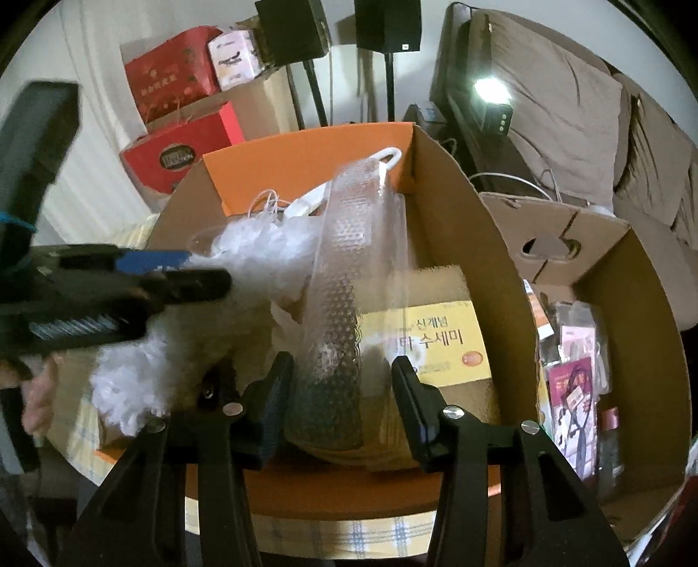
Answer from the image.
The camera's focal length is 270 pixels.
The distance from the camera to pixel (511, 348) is 12.5 cm.
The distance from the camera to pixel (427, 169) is 23.7 cm.
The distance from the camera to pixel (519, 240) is 25.1 cm.
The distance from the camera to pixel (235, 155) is 24.9 cm.
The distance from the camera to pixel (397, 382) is 9.9 cm.
